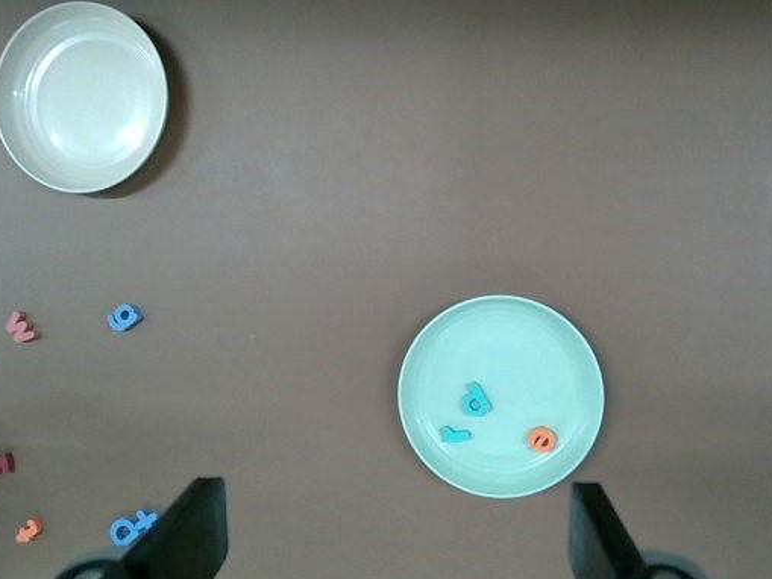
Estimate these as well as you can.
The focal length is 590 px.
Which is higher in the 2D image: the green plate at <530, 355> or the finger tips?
the green plate at <530, 355>

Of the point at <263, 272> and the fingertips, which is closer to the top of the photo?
the point at <263, 272>

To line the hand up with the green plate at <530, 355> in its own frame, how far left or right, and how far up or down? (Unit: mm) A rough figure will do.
right by 102 millimetres, down by 62 millimetres

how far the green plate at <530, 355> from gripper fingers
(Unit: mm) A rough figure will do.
430 millimetres

